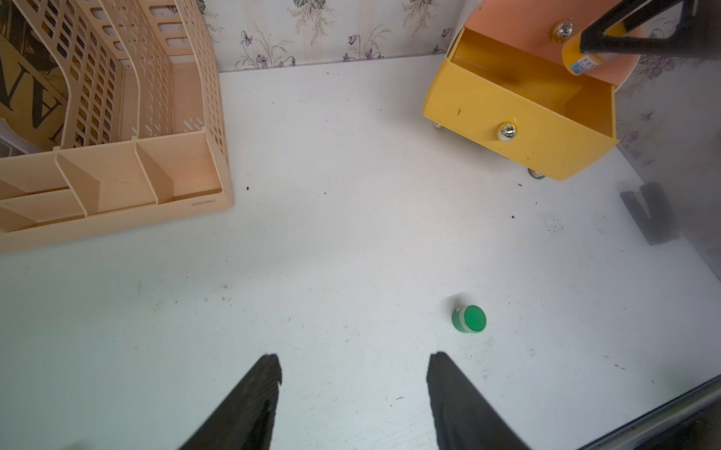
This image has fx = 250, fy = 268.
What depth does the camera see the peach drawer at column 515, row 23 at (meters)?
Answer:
0.318
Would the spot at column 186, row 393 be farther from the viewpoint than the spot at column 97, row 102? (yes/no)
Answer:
no
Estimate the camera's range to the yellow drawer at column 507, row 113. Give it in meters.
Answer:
0.317
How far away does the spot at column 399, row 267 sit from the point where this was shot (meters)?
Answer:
0.388
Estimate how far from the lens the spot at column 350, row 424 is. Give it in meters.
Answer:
0.306
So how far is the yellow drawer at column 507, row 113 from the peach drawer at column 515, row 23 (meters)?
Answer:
0.107
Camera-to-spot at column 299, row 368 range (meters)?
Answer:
0.322
